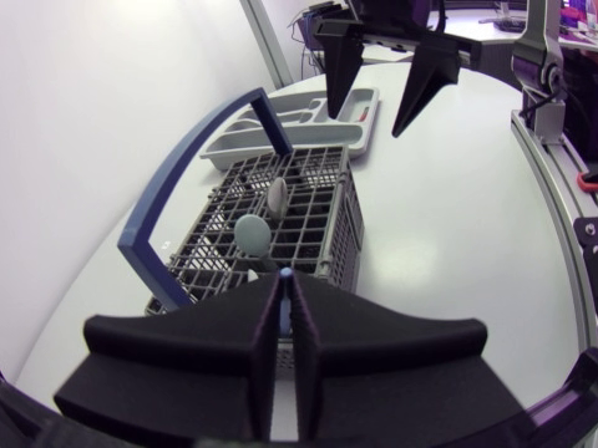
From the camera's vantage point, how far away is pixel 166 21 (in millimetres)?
704

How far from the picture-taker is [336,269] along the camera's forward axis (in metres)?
0.238

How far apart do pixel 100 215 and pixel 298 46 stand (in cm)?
145.3

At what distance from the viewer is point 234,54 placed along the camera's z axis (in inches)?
41.37

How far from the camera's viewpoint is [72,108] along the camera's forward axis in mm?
489

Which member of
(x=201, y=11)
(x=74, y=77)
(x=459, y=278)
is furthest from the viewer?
(x=201, y=11)

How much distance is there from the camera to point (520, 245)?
256 mm

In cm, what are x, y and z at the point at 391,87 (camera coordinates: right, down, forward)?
(25.4, -36.1, 66.7)

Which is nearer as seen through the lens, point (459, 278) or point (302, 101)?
point (459, 278)

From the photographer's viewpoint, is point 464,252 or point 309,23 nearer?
point 464,252

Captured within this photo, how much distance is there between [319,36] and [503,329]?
333 millimetres

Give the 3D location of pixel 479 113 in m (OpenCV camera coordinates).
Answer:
(0.372, -0.216, 0.460)

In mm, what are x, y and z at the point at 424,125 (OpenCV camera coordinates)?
(247, -189, 489)

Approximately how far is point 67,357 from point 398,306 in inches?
21.42

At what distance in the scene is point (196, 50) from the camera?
85.1cm

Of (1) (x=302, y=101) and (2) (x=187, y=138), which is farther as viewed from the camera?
(1) (x=302, y=101)

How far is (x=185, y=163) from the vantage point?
0.168 meters

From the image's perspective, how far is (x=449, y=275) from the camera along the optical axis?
27.3 centimetres

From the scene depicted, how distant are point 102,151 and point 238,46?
81.5 cm

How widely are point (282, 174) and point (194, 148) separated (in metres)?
0.129

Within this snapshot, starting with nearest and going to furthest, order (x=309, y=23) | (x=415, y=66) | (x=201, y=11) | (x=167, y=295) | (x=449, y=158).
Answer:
(x=167, y=295) < (x=415, y=66) < (x=449, y=158) < (x=201, y=11) < (x=309, y=23)

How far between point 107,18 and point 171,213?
2.080 ft

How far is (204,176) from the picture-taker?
2.068 ft
